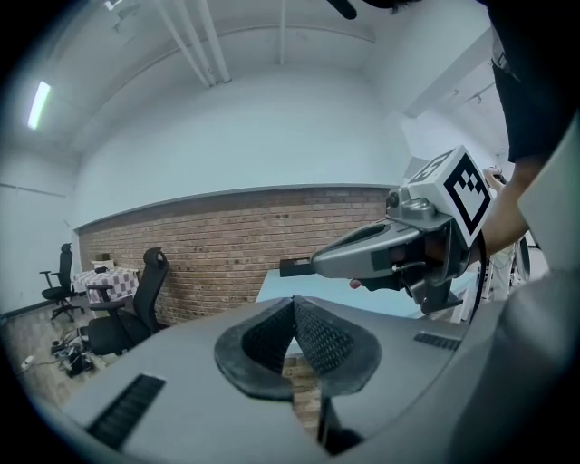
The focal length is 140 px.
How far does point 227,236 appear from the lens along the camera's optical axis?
1116 millimetres

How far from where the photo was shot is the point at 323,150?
40.44 inches

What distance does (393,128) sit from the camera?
0.95 meters

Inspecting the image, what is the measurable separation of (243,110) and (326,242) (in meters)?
1.45

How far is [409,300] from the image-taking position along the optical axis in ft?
1.50

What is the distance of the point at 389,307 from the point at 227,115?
179.3cm

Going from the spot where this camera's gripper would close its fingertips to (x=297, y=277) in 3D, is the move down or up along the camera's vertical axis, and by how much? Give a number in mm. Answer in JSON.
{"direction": "down", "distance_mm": 272}

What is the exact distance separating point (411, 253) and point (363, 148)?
1.33m

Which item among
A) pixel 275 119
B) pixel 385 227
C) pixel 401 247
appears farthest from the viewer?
pixel 275 119

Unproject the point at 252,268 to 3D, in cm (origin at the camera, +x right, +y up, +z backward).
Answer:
(-33.1, -33.2, -112.3)

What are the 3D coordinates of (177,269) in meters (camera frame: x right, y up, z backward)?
(-1.112, -0.388, -1.084)

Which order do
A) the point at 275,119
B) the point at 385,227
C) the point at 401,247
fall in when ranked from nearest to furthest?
1. the point at 401,247
2. the point at 385,227
3. the point at 275,119

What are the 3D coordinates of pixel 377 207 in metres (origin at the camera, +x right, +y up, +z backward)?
(0.829, 0.212, -1.186)

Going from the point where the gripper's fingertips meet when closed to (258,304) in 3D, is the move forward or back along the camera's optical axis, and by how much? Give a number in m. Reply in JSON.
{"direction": "back", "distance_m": 0.019}

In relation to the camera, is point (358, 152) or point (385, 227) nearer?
point (385, 227)

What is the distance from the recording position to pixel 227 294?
1107mm

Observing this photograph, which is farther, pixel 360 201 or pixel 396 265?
pixel 360 201

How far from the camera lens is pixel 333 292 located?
0.66 meters

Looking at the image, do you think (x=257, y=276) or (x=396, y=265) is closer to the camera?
(x=396, y=265)

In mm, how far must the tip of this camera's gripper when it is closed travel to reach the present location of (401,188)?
156

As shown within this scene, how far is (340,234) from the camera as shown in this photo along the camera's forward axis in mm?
1163

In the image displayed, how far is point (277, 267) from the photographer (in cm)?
113.3

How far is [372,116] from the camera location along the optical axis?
105.9 centimetres

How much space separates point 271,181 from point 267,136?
0.41m

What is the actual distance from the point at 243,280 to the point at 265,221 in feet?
1.81

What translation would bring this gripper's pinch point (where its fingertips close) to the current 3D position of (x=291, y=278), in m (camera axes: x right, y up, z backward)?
(-0.007, -0.274, -0.778)

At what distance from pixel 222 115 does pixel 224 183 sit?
0.72 m
